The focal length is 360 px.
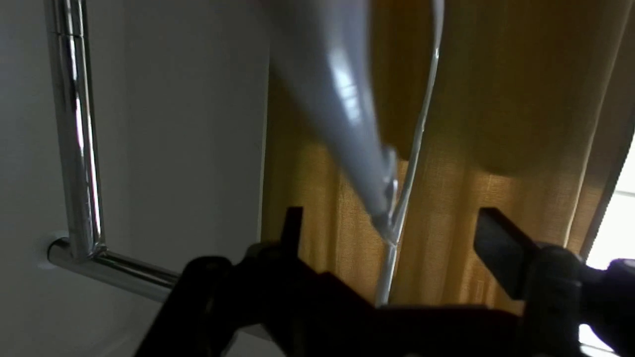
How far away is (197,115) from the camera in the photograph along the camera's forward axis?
1.415 meters

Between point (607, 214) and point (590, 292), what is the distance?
0.970 m

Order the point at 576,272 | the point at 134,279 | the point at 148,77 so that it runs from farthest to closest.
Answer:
the point at 148,77 > the point at 134,279 > the point at 576,272

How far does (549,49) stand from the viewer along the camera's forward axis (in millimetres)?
832

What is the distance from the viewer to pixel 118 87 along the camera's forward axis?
1538mm

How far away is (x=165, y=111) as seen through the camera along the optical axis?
1.485m

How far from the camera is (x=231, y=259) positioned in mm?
1492

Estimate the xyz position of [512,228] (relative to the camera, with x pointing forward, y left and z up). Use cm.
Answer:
(13.3, -7.0, -1.8)

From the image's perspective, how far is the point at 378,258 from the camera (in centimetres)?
106.1

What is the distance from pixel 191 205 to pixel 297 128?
27.37 inches

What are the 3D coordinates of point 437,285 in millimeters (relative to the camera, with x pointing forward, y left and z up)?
(1045, -337, -302)

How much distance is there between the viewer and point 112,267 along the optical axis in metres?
0.303

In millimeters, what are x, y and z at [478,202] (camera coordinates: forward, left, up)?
(966, -420, -58)

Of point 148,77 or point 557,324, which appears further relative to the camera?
point 148,77

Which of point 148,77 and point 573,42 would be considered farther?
point 148,77

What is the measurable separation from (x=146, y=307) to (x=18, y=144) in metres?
0.944

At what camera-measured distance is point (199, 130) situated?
1.425 meters

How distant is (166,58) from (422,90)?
1.030 m

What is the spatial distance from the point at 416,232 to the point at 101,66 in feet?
4.456

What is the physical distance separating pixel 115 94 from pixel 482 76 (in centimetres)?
141.5

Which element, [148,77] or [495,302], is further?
[148,77]

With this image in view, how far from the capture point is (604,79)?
0.787 metres

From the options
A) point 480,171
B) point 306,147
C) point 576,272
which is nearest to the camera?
point 576,272
